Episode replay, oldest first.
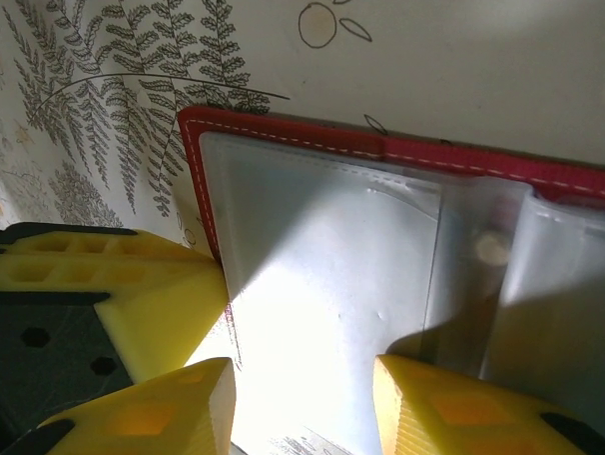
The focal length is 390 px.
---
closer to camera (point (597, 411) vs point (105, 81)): point (597, 411)
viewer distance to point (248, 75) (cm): 8.8
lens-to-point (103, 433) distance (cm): 6.0
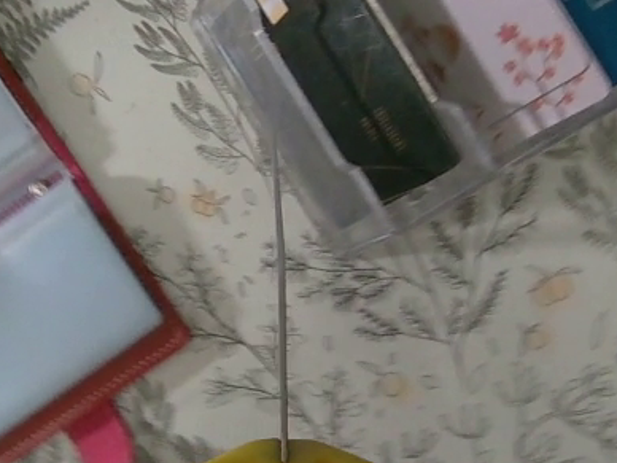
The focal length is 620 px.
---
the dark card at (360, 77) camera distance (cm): 19.0
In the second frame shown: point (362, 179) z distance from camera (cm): 18.8
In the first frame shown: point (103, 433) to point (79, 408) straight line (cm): 1.0
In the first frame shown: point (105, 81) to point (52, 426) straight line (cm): 10.6
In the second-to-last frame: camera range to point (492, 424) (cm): 6.1
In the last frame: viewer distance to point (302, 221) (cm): 22.9
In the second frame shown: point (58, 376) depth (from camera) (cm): 22.1
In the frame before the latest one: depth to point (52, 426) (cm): 6.2
